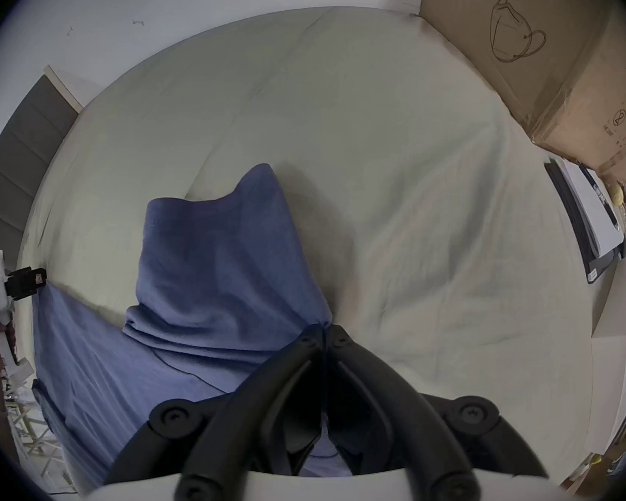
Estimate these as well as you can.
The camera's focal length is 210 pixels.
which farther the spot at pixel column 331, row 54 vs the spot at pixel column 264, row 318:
the spot at pixel column 331, row 54
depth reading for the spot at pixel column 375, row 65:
20.5 centimeters
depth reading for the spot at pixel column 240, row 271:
13.9 centimeters
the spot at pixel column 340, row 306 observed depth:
13.3 centimeters
